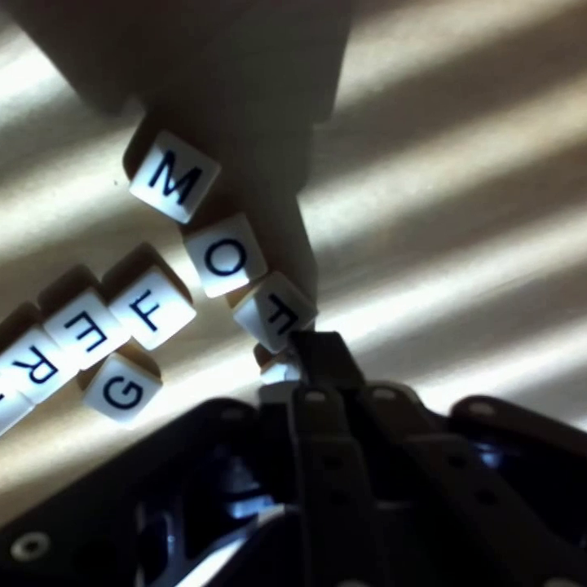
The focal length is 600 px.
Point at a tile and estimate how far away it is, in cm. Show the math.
Pixel: (176, 174)
Edges: (155, 208), (193, 147)
Apparent size = sqrt((193 - 155)^2 + (208 - 147)^2) = 72 px
True size ≈ 1.9 cm
Depth = focal length * true size / apparent size = 600 * 1.9 / 72 = 15.8 cm
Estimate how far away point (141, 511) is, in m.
0.09
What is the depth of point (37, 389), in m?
0.18
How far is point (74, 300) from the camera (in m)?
0.17
